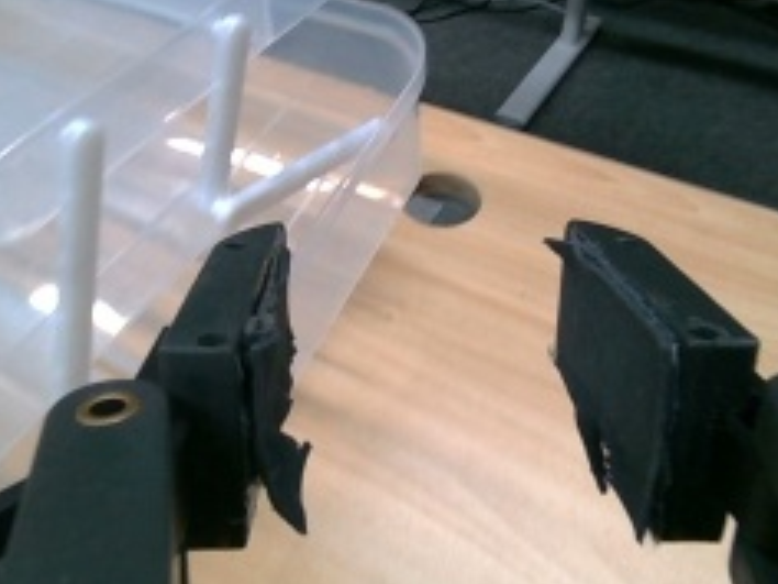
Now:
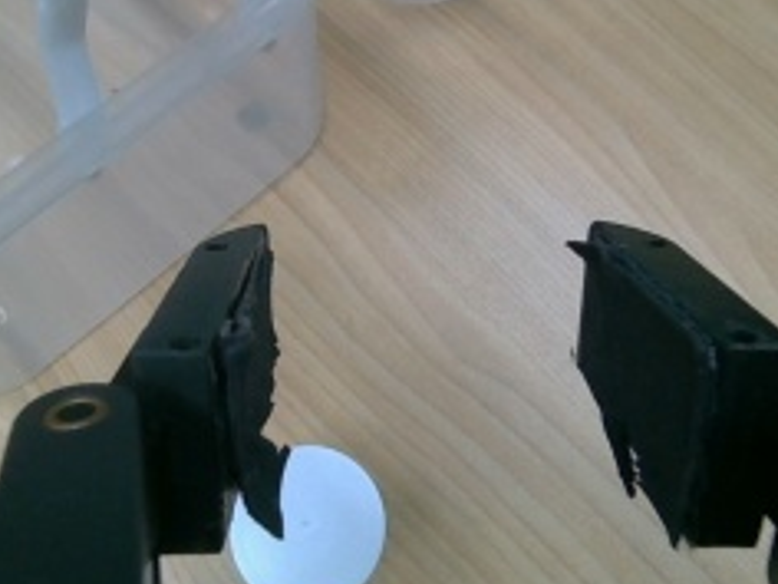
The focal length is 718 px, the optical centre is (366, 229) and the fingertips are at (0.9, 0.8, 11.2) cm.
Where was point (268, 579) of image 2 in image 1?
out of view
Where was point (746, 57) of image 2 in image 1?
[536, 379]
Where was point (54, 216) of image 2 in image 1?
out of view
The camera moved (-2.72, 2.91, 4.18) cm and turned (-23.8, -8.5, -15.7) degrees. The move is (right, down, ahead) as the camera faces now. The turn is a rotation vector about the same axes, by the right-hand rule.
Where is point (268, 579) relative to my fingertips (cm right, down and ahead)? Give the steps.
Match in image 1: out of view, so can't triangulate
Estimated depth ≈ 17.7 cm
Right of the camera = (x - centre x) · depth / focal length = (268 - 366) · 17.7 / 718 = -2.4 cm
Down from the camera = (y - centre y) · depth / focal length = (579 - 229) · 17.7 / 718 = 8.6 cm
From the fingertips = (right, down, depth) - fingertips = (-2.4, 8.6, 17.7) - (0.9, 0.8, 11.2) = (-3.3, 7.8, 6.5) cm
Would the fingertips close on that exact spot? no
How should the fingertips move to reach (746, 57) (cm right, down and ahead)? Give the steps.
Match in image 1: (536, 379)
Lens distortion: small
With the camera's turn undone = (536, 379) rotated by (23.8, 8.5, 15.7) degrees = (643, 137)
Shift in x = 643 - 746 = -103 px
Pixels from centre = 643 - 366 = 277 px
Depth = (focal length · move right - pixels from centre · move ahead) / shift = (718 · (-2.72) - 277 · 4.18) / (-103) = (-1952.96 - 1157.86) / (-103) = -3110.82 / (-103) = 30.2 cm
Right of the camera ≈ 16.2 cm
Down from the camera ≈ -7.3 cm
From the fingertips = (right, down, depth) - fingertips = (16.2, -7.3, 30.2) - (0.9, 0.8, 11.2) = (15.3, -8.1, 19.0) cm
Would the fingertips close on that exact spot? no
